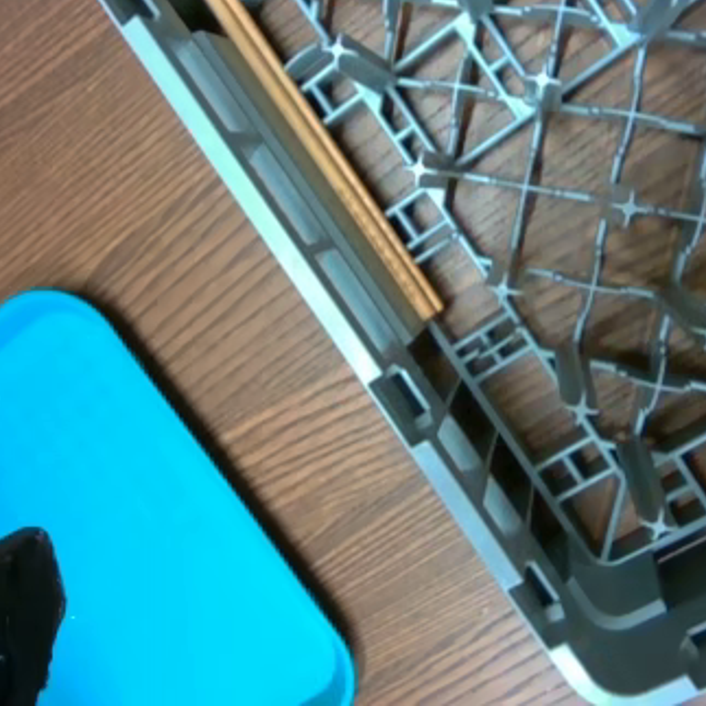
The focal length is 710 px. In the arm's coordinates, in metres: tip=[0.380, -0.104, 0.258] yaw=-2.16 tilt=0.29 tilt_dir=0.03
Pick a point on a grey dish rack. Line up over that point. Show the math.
Grey dish rack: pixel (617, 589)
Where the gripper would land: (491, 281)
Error right in the image ≈ 0.063 m
Error up in the image ≈ -0.134 m
Image right, in the arm's axes = (cos(yaw), sin(yaw)) = (cos(-2.16), sin(-2.16)) = (-0.556, -0.831)
Image up, in the arm's axes = (-sin(yaw), cos(yaw)) = (0.831, -0.556)
Move = error right × image right + error up × image up = 0.063 × (-0.556, -0.831) + (-0.134) × (0.831, -0.556) = (-0.146, 0.022) m
Goal = tip + move = (0.380, -0.104) + (-0.146, 0.022) = (0.234, -0.082) m
Distance to move = √((-0.146)² + 0.022²) = 0.148 m
Lined up before the move (within 0.02 m)? 0.148 ≥ 0.02, so no
